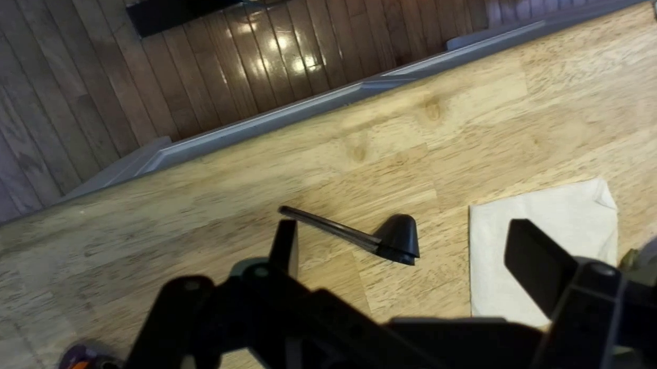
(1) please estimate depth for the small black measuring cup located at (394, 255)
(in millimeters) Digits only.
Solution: 289
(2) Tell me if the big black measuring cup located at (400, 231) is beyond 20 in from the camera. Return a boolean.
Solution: False
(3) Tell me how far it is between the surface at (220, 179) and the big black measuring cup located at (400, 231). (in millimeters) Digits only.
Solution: 135
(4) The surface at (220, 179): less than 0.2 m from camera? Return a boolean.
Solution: False
